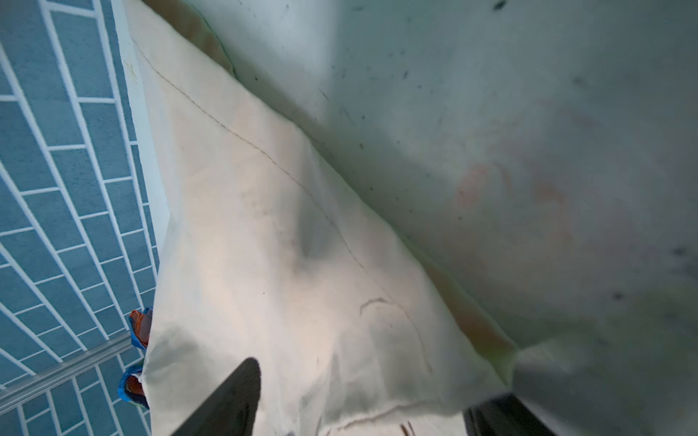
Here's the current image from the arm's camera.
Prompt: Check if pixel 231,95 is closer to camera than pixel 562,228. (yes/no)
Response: no

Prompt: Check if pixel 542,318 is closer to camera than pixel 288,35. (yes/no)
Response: yes

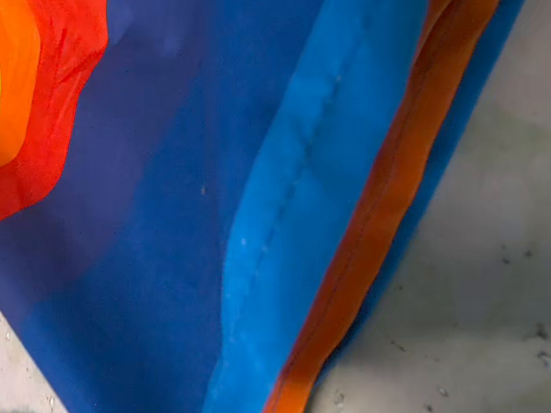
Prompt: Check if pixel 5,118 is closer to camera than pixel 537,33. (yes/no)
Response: no

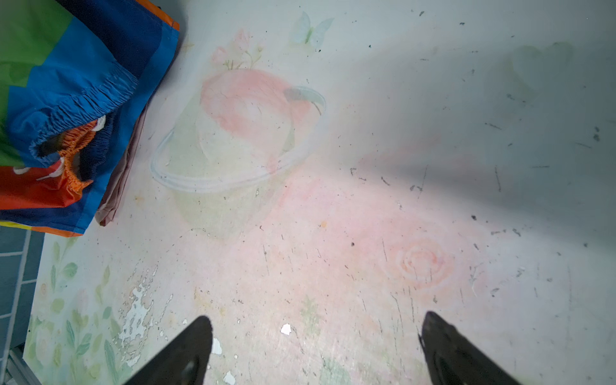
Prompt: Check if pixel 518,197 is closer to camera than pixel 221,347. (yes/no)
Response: yes

